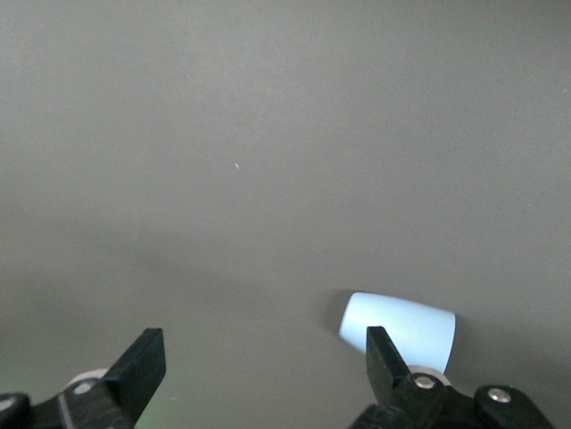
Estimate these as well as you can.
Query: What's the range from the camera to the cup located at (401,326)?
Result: 33.7 cm
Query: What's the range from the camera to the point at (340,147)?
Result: 40.3 cm
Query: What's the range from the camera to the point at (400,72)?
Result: 37.9 cm
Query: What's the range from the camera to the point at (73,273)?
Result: 52.8 cm
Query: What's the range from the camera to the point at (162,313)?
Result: 48.9 cm
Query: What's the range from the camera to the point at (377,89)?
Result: 38.7 cm
